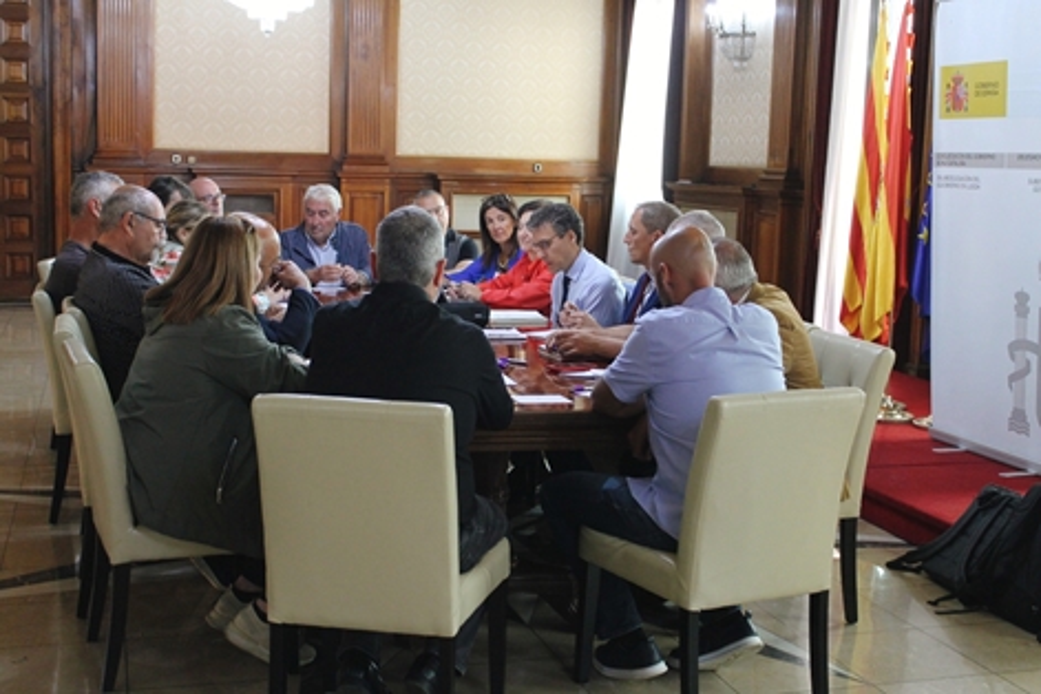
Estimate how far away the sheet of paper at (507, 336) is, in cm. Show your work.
Opposite edges: (485, 335), (524, 335)
True span ≈ 14.7 cm
Span in the image = 524 − 485 = 39 px
Focal length ≈ 1280 px
Distance = focal length × true span / span in the image = 1280 × 14.7 / 39 = 482.5 cm
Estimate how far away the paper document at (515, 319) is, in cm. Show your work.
Opposite edges: (489, 318), (548, 318)
True span ≈ 23.9 cm
Span in the image = 548 − 489 = 59 px
Distance = focal length × true span / span in the image = 1280 × 23.9 / 59 = 518.5 cm
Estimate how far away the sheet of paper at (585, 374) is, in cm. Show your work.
Opposite edges: (560, 376), (606, 370)
True span ≈ 14.1 cm
Span in the image = √((606 − 560)² + (376 − 370)²) = 46 px
Distance = focal length × true span / span in the image = 1280 × 14.1 / 46 = 392.3 cm
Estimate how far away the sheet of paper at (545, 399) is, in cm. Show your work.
Opposite edges: (512, 399), (570, 400)
True span ≈ 15.8 cm
Span in the image = √((570 − 512)² + (400 − 399)²) = 58 px
Distance = focal length × true span / span in the image = 1280 × 15.8 / 58 = 348.7 cm
